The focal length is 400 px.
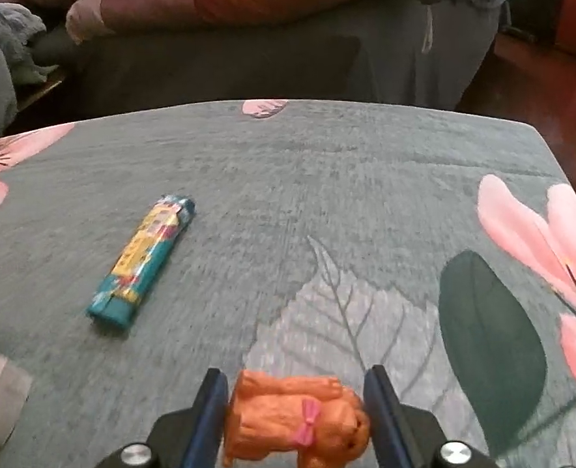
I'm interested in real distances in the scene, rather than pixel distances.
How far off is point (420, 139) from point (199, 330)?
0.186 metres

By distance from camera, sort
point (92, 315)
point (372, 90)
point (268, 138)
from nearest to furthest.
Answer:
point (92, 315), point (268, 138), point (372, 90)

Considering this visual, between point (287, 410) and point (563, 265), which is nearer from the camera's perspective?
point (287, 410)

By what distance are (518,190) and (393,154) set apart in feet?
0.267

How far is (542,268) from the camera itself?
17.2 centimetres

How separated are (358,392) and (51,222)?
206mm

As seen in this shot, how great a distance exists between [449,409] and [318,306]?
0.069m

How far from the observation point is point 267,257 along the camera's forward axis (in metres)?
0.187

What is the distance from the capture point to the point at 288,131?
0.265 meters

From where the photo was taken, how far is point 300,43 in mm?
432

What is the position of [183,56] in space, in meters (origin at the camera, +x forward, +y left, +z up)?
(0.521, 0.149, 0.256)

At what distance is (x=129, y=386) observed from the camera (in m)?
0.144

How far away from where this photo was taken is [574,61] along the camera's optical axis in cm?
184.4

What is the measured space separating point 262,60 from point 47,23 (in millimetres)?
552

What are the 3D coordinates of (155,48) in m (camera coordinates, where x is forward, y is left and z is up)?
(0.539, 0.200, 0.284)

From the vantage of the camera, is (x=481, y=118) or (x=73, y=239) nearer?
(x=73, y=239)

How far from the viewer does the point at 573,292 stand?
16.0 cm

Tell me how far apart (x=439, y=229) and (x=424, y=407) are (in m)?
0.095

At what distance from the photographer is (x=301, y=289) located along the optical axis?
17.2 cm

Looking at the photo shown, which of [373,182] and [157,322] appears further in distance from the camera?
[373,182]

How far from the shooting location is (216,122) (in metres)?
0.281

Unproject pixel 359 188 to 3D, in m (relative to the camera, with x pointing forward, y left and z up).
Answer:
(0.219, -0.039, 0.025)

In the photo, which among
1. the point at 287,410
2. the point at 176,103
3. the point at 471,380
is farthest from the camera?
the point at 176,103
